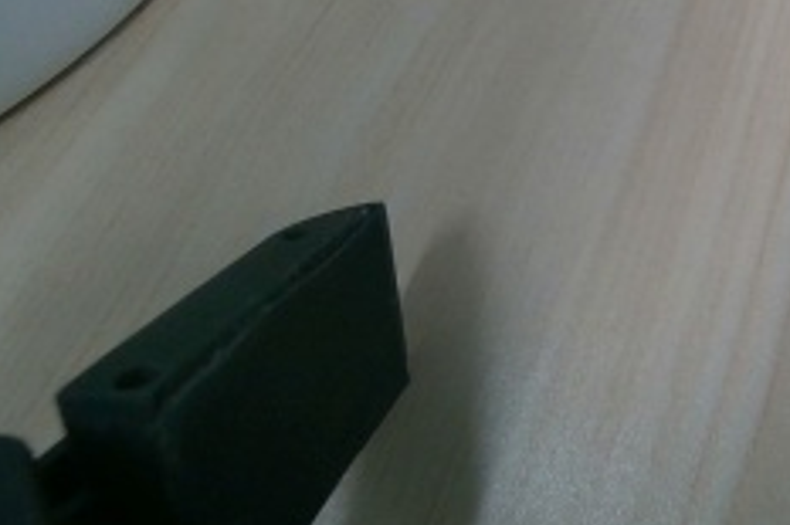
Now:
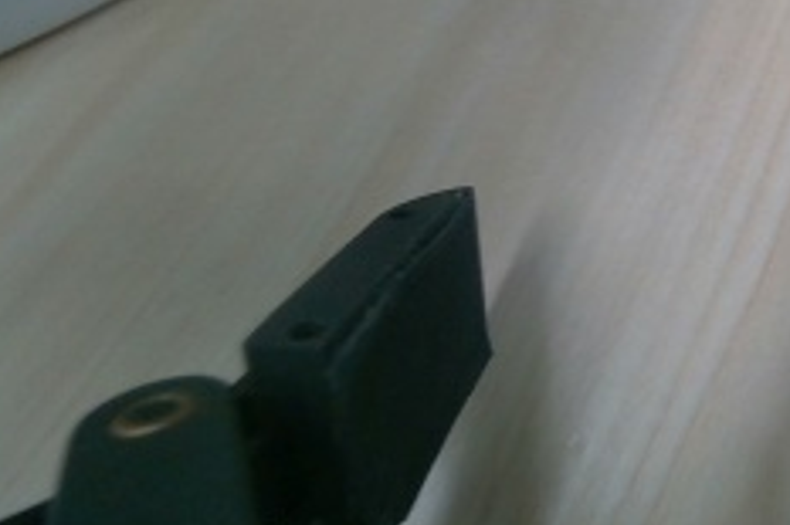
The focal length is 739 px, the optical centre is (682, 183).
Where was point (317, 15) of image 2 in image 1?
[210, 129]
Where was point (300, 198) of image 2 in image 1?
hidden
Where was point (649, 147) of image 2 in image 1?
[616, 246]
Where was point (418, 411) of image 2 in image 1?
on the gripper
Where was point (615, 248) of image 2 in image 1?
[585, 383]
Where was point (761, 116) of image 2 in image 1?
[748, 191]
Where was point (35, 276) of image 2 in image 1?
out of view
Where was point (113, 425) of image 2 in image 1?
on the gripper
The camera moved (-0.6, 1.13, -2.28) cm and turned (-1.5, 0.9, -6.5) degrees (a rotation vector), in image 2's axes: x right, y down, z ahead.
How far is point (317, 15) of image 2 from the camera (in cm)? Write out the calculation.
Match in image 1: (210, 129)
Lens distortion: small
With the camera's turn undone = (210, 129) rotated by (1.5, -0.9, 6.5) degrees = (202, 54)
Parallax in x = 202 − 317 = -115 px
Pixels from centre = 202 − 682 = -480 px
Depth = (focal length × move right − pixels from centre × move ahead) / parallax = (739 × (-0.6) − (-480) × (-2.28)) / (-115) = (-443.4 − 1094.4) / (-115) = -1537.8 / (-115) = 13.4 cm
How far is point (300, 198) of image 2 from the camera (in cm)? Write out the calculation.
Match in image 1: hidden, so can't triangulate
Estimated depth ≈ 11.9 cm
